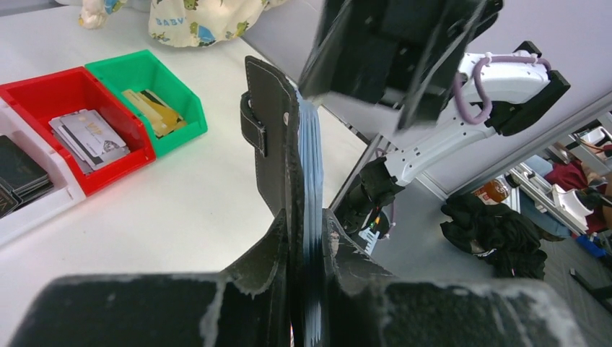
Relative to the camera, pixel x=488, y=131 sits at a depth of 52 cm.
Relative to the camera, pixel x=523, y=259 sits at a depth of 83 cm.
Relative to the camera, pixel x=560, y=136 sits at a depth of 72 cm.
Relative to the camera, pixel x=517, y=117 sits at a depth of 48 cm.
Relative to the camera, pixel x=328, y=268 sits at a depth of 8 cm.
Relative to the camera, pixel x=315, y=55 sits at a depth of 19 cm.
